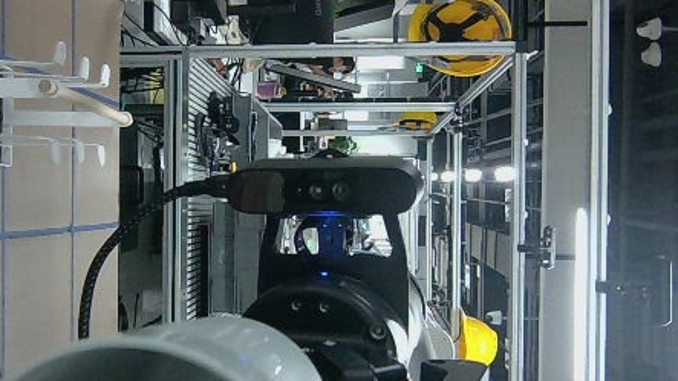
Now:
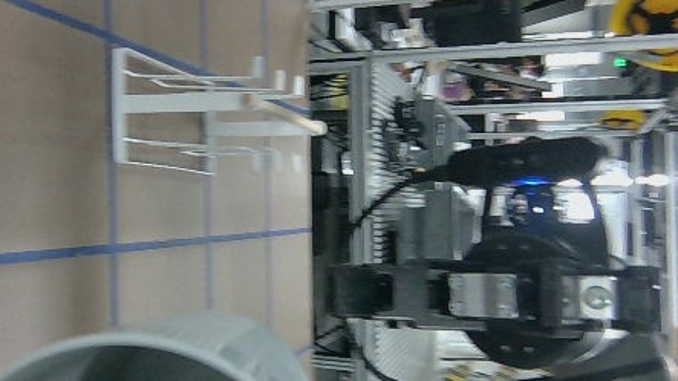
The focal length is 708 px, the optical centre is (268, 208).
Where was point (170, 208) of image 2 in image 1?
out of view
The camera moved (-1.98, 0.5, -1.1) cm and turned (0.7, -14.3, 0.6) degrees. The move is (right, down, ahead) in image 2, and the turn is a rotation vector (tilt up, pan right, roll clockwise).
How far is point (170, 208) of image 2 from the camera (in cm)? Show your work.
Match in image 1: out of view, so can't triangulate
Estimated depth ~ 80.3 cm
